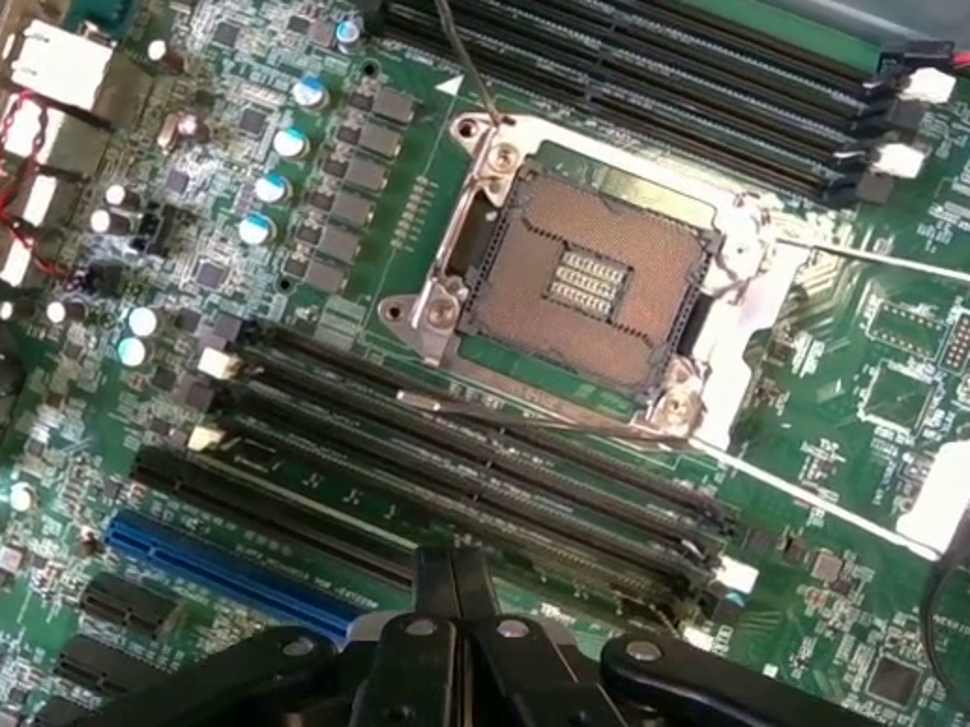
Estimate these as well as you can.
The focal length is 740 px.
The camera sees the bare CPU socket at a depth of 20.9 centimetres.
The breadth of the bare CPU socket is about 5.9 centimetres.
